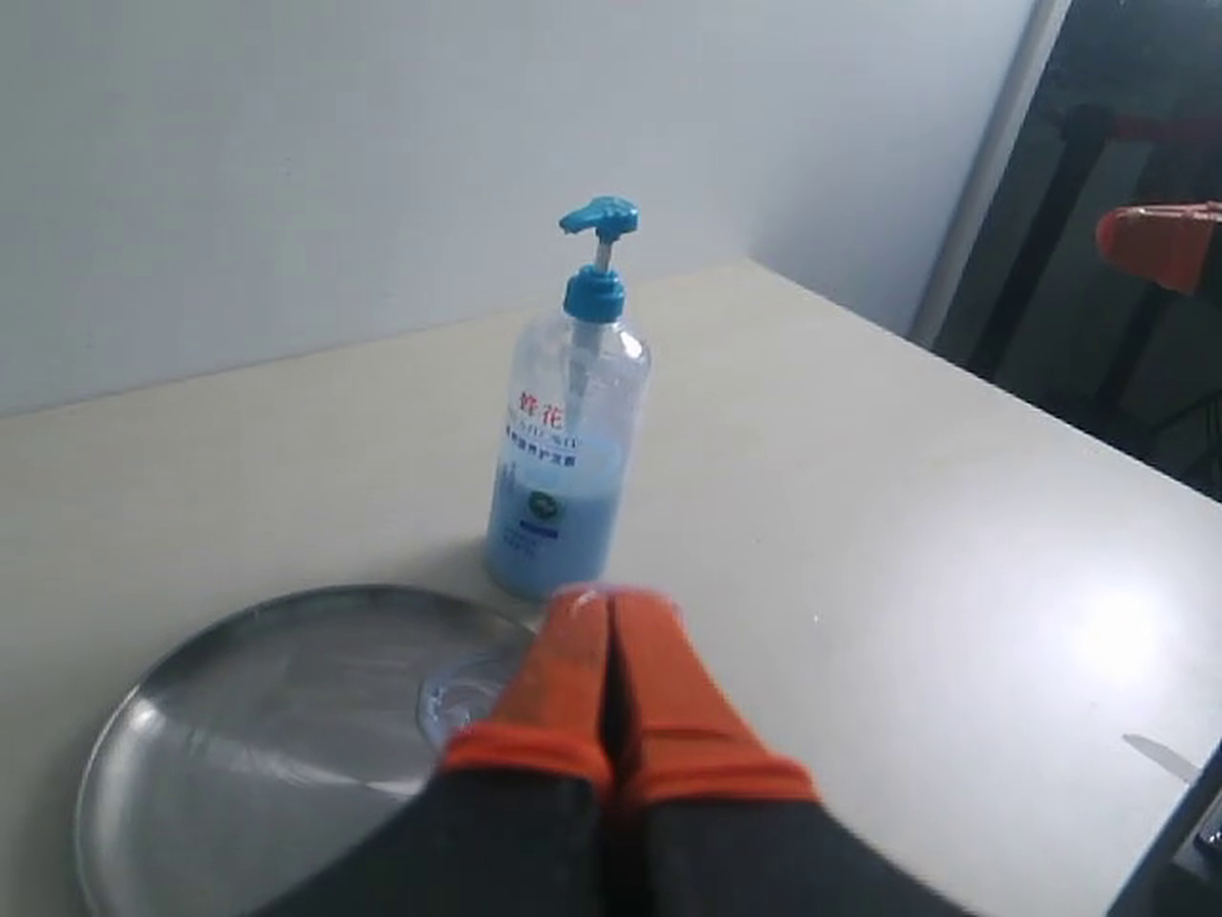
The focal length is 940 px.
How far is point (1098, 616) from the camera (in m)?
0.69
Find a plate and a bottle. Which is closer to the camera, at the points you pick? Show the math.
Plate: pixel (270, 734), depth ≈ 49.3 cm
Bottle: pixel (569, 440), depth ≈ 54.9 cm
Compare the depths: 49.3 < 54.9
Closer to the camera: plate
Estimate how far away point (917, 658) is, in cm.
62.0
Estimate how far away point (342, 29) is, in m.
0.70
